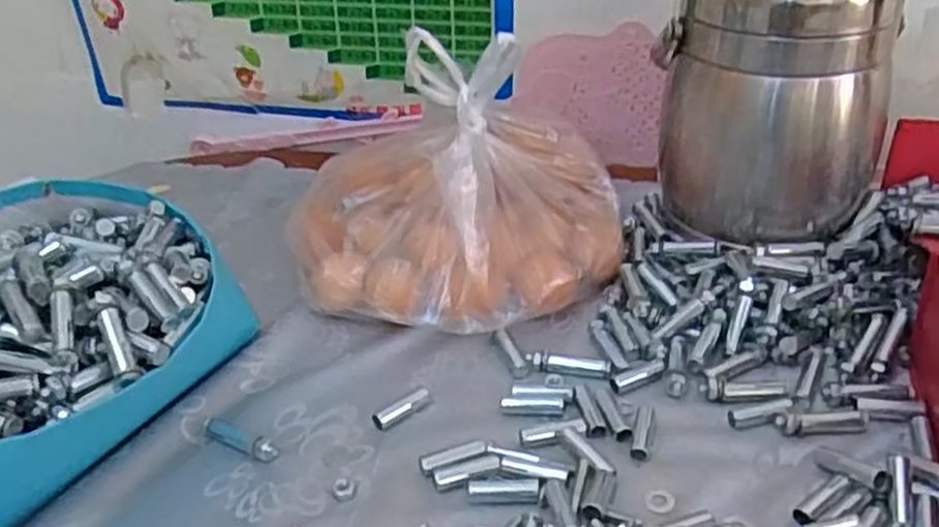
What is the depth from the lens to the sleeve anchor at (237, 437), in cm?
50.9
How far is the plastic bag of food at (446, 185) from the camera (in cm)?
59.2
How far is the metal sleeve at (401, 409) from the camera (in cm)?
52.6
